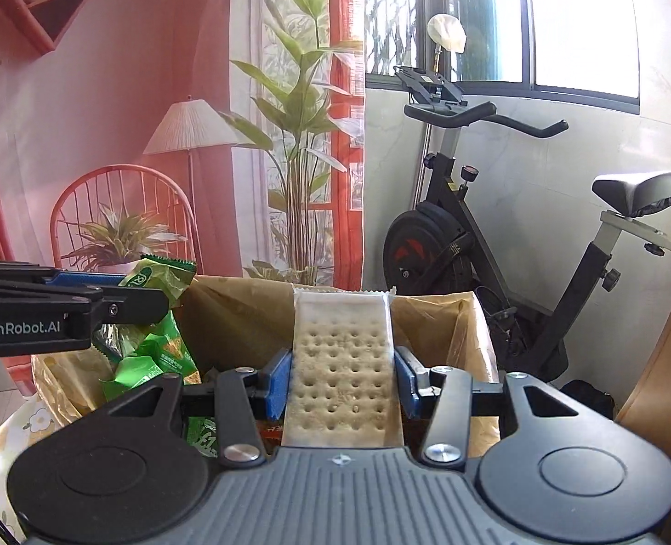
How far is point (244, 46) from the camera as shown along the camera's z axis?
2.127 feet

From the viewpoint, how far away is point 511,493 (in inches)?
1.64

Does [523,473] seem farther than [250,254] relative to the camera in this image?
No

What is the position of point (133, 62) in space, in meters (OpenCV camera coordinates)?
(-0.446, -0.460, 0.549)

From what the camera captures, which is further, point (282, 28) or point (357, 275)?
point (357, 275)

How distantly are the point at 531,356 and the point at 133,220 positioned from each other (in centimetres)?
104.9

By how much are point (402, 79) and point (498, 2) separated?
0.728 metres

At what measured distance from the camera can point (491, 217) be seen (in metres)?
1.130

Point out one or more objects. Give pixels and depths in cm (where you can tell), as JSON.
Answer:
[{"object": "black exercise bike", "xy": [460, 244], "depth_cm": 93.4}, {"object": "green packet", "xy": [161, 281]}, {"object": "cracker pack", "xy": [343, 368], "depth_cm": 11.9}]

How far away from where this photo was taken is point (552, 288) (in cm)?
93.1

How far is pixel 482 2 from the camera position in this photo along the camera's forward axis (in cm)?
102.9

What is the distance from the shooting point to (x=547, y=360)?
2.472ft

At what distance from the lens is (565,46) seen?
77.7 cm

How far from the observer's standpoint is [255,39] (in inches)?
25.67

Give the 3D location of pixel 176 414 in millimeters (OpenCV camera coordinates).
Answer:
(-38, 34, 70)

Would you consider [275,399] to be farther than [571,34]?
No

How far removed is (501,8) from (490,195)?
0.837m

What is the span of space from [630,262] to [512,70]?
2.807 feet
